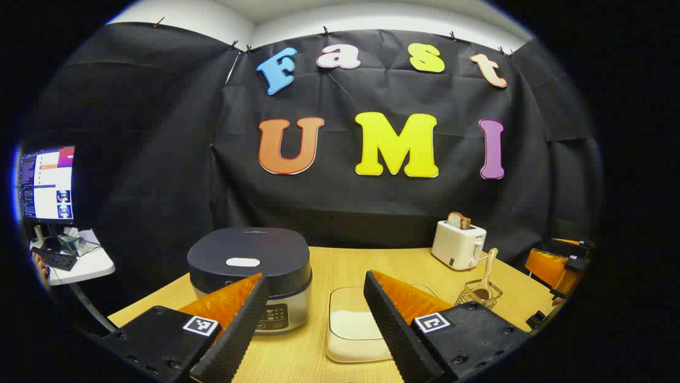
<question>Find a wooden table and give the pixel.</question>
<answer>(356, 265)</answer>
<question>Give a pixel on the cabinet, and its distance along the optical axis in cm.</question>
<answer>I don't see the cabinet anywhere in the frame.</answer>
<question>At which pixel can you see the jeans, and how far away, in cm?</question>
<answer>The camera can't see the jeans from here.</answer>
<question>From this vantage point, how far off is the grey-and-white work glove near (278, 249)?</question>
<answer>I can't find the grey-and-white work glove in this picture.</answer>
